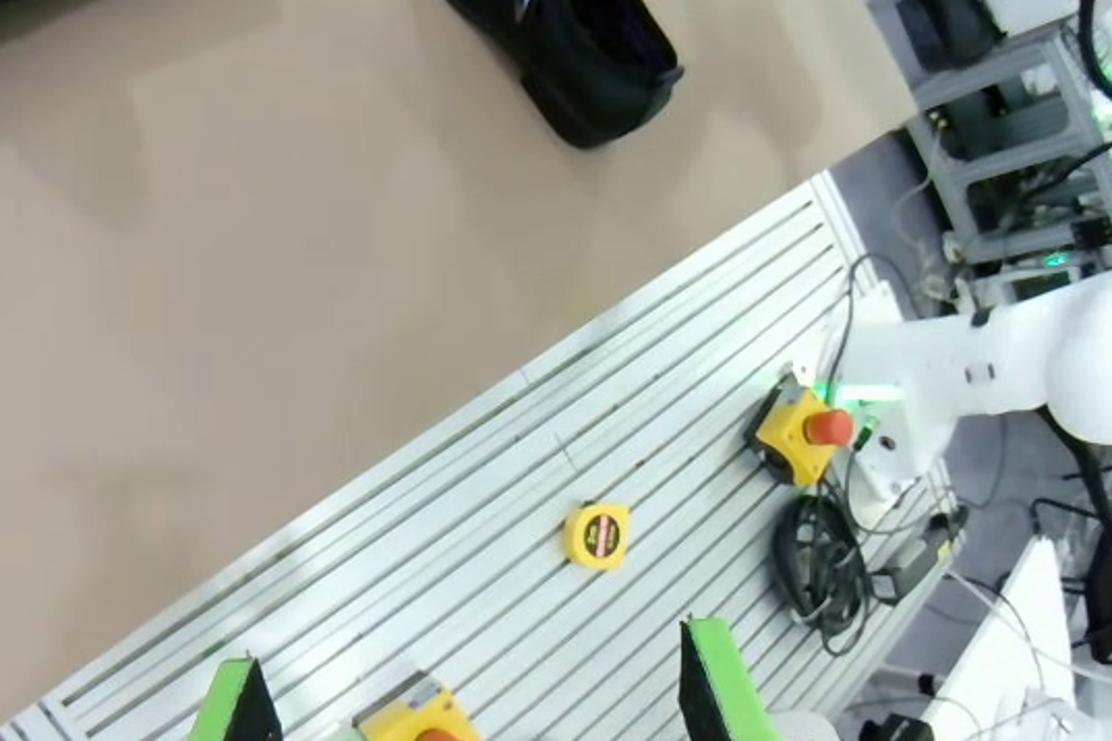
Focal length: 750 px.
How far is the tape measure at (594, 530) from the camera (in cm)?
66.8
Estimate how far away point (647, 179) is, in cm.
55.0
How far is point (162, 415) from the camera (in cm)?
40.6
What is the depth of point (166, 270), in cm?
40.8
